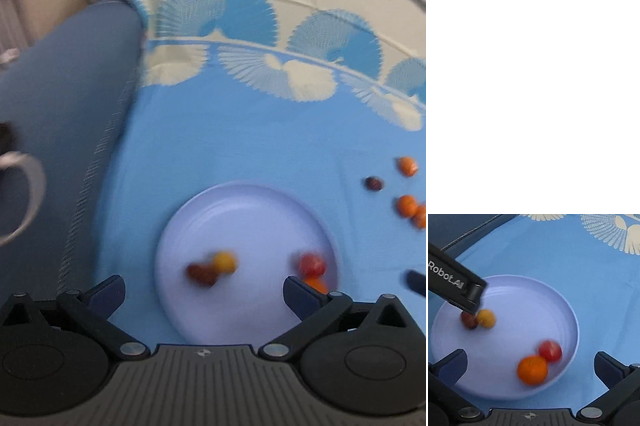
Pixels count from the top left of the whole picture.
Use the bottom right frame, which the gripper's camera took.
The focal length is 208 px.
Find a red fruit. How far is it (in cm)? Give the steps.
Position in the image: (550, 351)
Edges: (540, 343), (560, 358)
Size in pixels = √((560 - 540)² + (358 - 343)²) = 25 px
True size ≈ 3.2 cm
Depth = focal length × true size / size in pixels = 208 × 3.2 / 25 = 26.6 cm
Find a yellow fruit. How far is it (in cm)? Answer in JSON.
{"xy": [486, 318], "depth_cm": 28.2}
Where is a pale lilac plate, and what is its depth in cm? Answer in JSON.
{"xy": [533, 295], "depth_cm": 32.9}
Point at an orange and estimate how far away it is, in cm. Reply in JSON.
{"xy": [533, 370], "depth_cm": 22.9}
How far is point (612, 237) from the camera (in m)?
0.485
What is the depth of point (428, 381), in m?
0.074
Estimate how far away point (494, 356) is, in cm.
26.5
